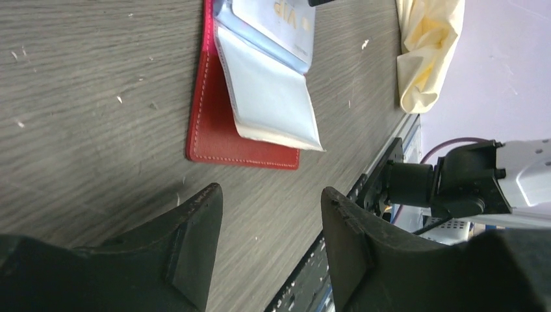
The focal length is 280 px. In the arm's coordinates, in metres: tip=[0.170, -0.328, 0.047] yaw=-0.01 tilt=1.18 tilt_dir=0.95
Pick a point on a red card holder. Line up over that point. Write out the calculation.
Red card holder: at (215, 145)
Going straight down, the gripper lands at: (224, 187)
Offset right in the picture ≈ -0.011 m
Offset up in the picture ≈ 0.024 m
Picture right, in the arm's axes = (cos(yaw), sin(yaw)) = (cos(-0.01), sin(-0.01)) = (1.000, -0.010)
Picture up, in the arm's axes = (-sin(yaw), cos(yaw)) = (0.010, 1.000)
Move = offset right × picture right + offset up × picture up = -0.011 × (1.000, -0.010) + 0.024 × (0.010, 1.000) = (-0.011, 0.024) m
Goal = tip + move = (0.170, -0.328) + (-0.011, 0.024) = (0.159, -0.304) m
Distance to move = √((-0.011)² + 0.024²) = 0.026 m
Lined up before moving (within 0.02 m)? 0.026 ≥ 0.02, so no
